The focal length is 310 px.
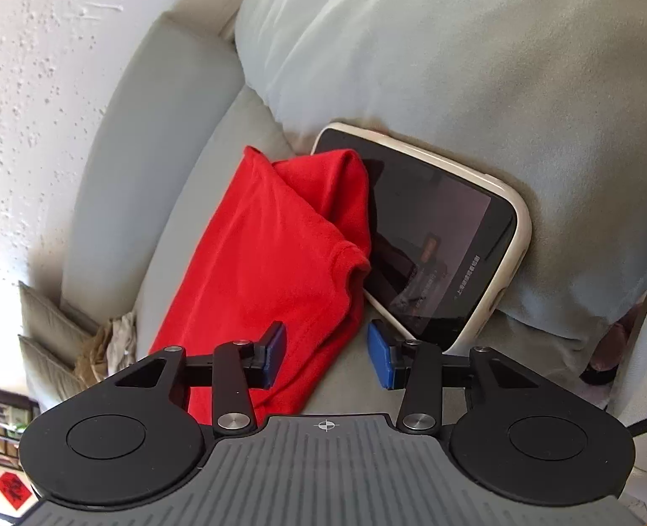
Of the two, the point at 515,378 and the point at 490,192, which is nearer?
the point at 515,378

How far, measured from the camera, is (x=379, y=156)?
163 millimetres

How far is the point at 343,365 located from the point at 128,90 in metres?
0.647

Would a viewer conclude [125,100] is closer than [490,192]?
No

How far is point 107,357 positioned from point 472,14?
3.014ft

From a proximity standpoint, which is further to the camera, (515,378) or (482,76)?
(482,76)

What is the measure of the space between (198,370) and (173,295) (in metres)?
0.415

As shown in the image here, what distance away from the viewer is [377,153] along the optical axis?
0.165 meters

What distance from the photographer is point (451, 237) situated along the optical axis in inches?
4.98

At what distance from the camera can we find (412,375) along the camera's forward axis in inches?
3.11

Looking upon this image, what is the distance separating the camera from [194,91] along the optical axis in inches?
19.34

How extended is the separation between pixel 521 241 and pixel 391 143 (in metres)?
0.087

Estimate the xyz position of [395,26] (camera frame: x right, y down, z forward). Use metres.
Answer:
(0.038, -0.128, 0.131)

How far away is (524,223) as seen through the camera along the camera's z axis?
99 millimetres

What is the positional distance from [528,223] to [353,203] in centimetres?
9.5

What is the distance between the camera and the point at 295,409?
168mm

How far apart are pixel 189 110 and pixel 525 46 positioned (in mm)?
585

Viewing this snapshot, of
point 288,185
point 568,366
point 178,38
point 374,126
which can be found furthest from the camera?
point 178,38

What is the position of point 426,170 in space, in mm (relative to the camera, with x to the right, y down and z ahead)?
(49, -44, 138)

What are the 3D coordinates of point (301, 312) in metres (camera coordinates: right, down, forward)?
(-0.013, 0.029, 0.182)

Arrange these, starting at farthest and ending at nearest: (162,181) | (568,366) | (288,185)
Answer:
(162,181)
(288,185)
(568,366)

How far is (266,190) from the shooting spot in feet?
0.785

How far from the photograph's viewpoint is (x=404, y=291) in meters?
0.147
